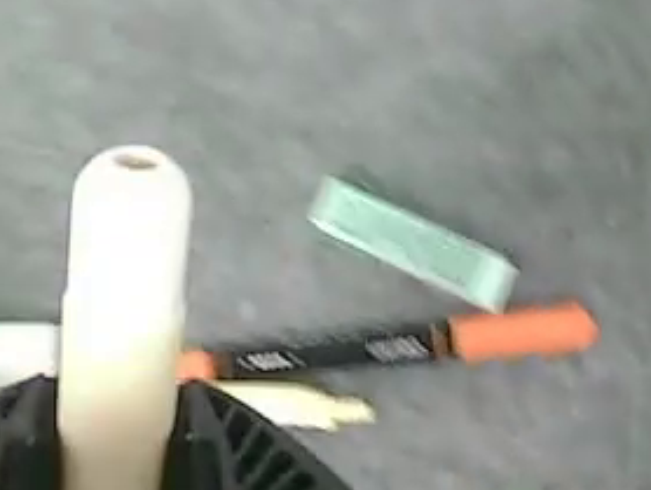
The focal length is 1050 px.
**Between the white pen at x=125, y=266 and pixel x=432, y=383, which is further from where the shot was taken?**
Pixel x=432, y=383

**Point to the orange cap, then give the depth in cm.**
x=525, y=334, 32 cm

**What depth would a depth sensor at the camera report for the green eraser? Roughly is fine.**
32 cm

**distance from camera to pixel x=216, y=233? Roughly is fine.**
34 cm

